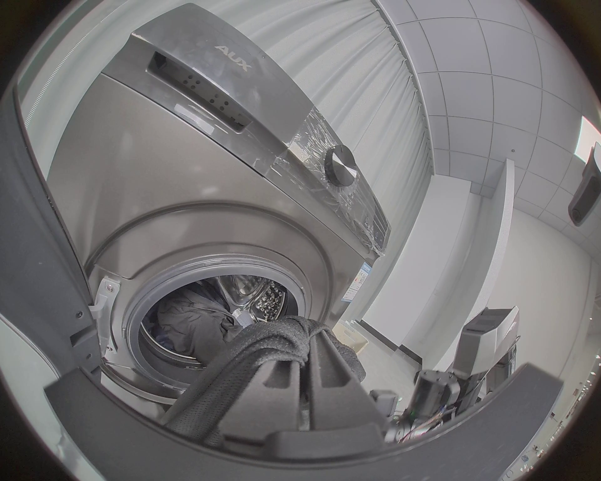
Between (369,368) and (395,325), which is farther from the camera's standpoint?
(395,325)

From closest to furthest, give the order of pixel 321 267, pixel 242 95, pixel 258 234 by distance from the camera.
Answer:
pixel 242 95
pixel 258 234
pixel 321 267

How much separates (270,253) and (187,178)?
14.0cm

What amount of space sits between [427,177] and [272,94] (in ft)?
9.585

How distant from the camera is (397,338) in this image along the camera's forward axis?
186.7 cm

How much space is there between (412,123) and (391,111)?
0.555 metres

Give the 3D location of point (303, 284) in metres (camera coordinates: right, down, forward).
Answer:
(0.005, 0.080, 0.286)

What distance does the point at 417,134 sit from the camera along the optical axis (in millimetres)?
1438

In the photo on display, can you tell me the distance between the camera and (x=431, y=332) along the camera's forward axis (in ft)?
5.566

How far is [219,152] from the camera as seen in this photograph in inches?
5.29

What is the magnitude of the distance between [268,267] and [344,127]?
0.999m

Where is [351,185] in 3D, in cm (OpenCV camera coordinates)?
(8.5, -8.9, 25.2)

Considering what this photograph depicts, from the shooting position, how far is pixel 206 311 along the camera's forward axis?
369 mm

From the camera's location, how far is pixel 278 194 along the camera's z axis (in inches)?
7.37

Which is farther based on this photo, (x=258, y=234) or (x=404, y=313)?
(x=404, y=313)

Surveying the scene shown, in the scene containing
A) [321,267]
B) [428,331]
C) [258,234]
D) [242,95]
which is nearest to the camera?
[242,95]

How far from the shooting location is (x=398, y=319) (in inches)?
77.12

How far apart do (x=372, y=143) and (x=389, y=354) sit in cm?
235.6

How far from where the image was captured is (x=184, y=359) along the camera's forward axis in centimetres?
25.5

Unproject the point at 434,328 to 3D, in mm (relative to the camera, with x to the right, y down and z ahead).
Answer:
(1897, 1243, 1689)

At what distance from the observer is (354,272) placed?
0.364 metres

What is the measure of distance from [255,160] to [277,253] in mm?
131

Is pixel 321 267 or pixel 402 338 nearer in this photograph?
pixel 321 267
